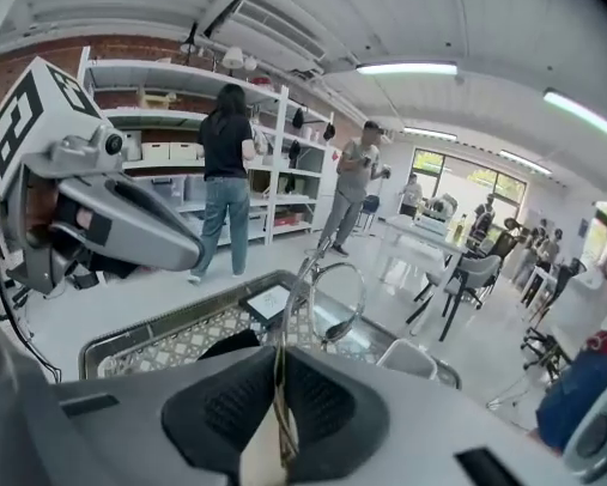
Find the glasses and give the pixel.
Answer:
(338, 302)

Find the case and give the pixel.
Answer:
[256, 475]

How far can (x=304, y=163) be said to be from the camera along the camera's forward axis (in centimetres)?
292.6

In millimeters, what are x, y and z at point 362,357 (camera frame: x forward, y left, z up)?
(355, -138, -253)

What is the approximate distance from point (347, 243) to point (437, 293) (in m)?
2.007

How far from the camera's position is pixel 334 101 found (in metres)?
2.999

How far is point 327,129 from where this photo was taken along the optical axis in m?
2.468

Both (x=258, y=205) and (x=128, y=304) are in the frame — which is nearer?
(x=128, y=304)

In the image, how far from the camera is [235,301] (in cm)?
44.0

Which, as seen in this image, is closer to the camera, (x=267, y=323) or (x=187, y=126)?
(x=267, y=323)

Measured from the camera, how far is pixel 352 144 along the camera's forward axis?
1.872 m

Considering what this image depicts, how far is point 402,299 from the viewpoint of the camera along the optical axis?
1.787m

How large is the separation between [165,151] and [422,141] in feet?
19.975

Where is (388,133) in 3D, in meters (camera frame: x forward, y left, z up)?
(4.986, -2.656, 3.378)

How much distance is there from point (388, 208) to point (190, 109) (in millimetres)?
5677

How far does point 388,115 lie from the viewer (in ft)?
11.505

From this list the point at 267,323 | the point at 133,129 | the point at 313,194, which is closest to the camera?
the point at 267,323

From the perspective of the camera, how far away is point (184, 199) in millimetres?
1492

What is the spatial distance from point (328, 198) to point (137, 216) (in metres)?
3.333
